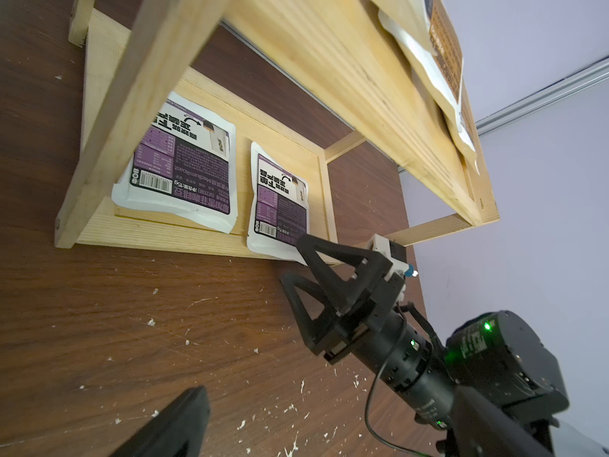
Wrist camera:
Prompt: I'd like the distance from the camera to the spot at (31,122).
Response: Roughly 20.2 cm from the viewpoint.

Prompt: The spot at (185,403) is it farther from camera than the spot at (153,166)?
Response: No.

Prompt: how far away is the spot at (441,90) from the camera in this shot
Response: Estimated at 14.8 cm.

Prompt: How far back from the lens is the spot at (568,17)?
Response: 41.7 cm, roughly.

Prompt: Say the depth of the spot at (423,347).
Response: Maybe 21.0 cm.

